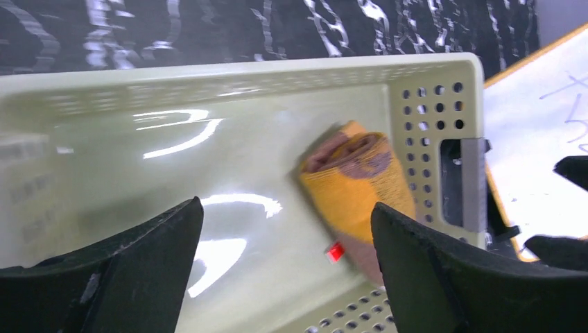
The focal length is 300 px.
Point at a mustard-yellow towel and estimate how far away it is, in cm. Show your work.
Position in the image: (351, 175)
Edge pixels: (330, 226), (404, 177)
Apparent span = sqrt((404 - 330)^2 + (226 - 177)^2) = 89 px
Physical span ≈ 6.7 cm
Distance = focal length * physical span / apparent span = 300 * 6.7 / 89 = 22.6 cm
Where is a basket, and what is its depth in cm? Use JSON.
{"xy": [168, 134], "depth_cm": 19.3}
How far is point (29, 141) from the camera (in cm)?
15.5
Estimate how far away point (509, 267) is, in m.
0.068
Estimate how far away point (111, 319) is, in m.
0.076
